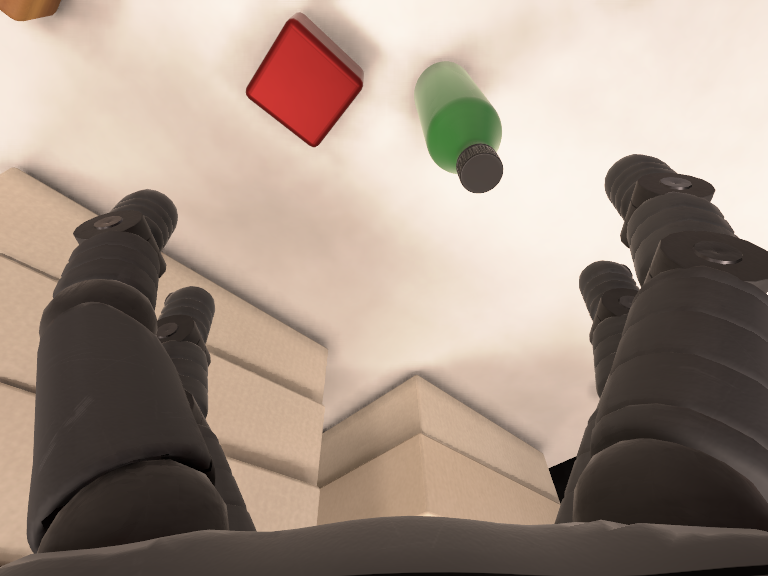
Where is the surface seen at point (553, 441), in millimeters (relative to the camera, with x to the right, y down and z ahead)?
(410, 372, 975)

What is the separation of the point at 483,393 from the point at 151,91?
754mm

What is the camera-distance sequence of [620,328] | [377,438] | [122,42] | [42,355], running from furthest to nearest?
1. [377,438]
2. [122,42]
3. [620,328]
4. [42,355]

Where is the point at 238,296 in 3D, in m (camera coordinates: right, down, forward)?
(-0.237, 0.014, 0.656)

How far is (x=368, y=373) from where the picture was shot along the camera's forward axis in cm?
79.2

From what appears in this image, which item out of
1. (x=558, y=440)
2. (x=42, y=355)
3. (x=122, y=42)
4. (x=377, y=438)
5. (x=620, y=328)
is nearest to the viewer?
(x=42, y=355)

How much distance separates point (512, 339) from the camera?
2.417 feet

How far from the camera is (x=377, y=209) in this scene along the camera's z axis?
22.01 inches

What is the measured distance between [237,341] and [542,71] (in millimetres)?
523

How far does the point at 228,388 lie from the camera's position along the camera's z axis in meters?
0.52

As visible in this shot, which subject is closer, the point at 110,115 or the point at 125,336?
the point at 125,336

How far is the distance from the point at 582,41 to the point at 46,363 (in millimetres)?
534

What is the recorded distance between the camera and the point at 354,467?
76.2cm

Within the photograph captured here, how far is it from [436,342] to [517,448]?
1.200ft

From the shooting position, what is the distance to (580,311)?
69.5 cm

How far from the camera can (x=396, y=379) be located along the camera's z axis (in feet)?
2.64

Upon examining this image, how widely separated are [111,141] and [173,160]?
0.07m

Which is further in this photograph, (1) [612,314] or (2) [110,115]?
(2) [110,115]

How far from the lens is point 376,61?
17.40 inches

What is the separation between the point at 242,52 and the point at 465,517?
69.5 cm

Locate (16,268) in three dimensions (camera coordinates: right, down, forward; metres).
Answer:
(-0.389, -0.021, 0.426)

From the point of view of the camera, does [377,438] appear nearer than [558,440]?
Yes

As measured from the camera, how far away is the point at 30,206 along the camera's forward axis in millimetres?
480
